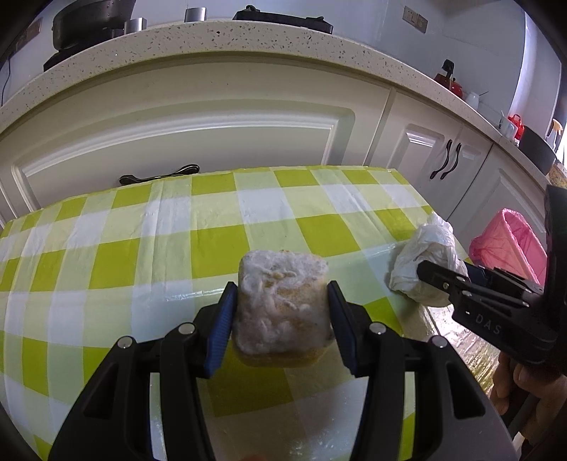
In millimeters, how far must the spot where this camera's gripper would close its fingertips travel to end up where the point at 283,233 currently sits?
102

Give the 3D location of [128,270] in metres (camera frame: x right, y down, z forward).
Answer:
(-0.145, 0.035, 0.167)

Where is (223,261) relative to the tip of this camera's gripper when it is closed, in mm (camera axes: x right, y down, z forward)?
(-53, -9, 62)

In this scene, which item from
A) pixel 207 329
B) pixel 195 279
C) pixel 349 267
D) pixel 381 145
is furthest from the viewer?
pixel 381 145

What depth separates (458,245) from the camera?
26.1 centimetres

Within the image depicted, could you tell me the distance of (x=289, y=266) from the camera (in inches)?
4.65

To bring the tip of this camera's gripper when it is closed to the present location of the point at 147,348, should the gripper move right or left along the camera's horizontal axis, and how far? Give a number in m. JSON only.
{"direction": "left", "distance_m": 0.053}

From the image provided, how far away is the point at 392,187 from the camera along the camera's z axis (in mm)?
329

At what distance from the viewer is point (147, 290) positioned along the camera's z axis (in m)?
0.16

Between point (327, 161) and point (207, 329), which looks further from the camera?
point (327, 161)

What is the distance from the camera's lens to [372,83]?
26.0 centimetres

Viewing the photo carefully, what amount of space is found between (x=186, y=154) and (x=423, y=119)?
44.8 cm

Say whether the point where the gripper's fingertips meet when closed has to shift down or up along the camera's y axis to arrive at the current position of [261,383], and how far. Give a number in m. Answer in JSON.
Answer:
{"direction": "down", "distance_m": 0.071}

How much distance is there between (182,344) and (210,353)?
0.035 ft

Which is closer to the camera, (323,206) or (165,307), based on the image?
(165,307)

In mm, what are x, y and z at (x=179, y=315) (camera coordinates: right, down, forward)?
(-81, 65, 151)

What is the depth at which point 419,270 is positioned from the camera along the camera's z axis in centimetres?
16.6

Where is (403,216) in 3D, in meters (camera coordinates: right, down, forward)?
(0.175, -0.025, 0.281)

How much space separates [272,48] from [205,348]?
0.888 ft

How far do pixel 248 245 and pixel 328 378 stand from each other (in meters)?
0.14

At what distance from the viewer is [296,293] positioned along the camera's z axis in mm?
108

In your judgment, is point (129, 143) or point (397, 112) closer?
point (129, 143)

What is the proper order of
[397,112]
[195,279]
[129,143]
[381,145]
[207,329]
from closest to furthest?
[207,329], [195,279], [129,143], [397,112], [381,145]

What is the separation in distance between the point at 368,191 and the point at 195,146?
259mm

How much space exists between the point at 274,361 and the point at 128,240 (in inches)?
7.56

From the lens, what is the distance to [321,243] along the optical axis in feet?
0.73

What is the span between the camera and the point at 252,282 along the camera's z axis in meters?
0.11
